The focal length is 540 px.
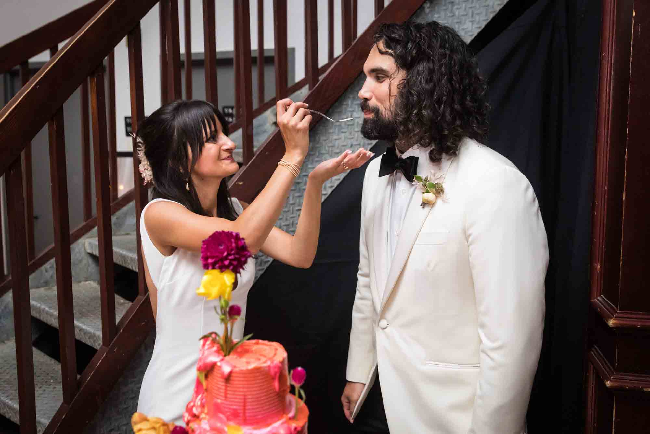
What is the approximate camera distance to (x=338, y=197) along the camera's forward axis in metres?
2.25

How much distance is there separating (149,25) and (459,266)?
4.27 meters

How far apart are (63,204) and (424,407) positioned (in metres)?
1.23

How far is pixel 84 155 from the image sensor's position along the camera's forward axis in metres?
2.67

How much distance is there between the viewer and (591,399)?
1.56m

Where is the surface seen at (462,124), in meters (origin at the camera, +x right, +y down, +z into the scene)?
(0.38, -0.26, 1.52)

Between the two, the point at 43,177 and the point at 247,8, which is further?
the point at 43,177

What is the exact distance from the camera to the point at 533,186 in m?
2.19

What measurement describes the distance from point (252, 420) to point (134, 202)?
255 cm

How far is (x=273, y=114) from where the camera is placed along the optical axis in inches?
121

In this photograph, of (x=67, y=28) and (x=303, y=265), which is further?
(x=67, y=28)

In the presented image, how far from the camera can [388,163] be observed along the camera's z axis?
1583mm

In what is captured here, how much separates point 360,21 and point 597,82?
254 centimetres

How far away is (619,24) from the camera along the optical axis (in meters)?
1.42

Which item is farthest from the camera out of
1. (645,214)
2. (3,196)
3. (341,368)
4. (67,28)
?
(3,196)

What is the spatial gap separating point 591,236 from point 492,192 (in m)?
0.48

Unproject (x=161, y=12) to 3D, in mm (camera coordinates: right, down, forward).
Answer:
(-548, -684, 1825)

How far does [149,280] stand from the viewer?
165cm

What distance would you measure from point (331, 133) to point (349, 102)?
14cm

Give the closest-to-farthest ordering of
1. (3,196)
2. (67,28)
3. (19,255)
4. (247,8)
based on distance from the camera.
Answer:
(19,255), (247,8), (67,28), (3,196)

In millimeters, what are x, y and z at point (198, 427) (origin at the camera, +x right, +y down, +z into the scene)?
(-198, 330, 854)

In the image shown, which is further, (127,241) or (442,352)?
(127,241)

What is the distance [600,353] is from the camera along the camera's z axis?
1529 mm
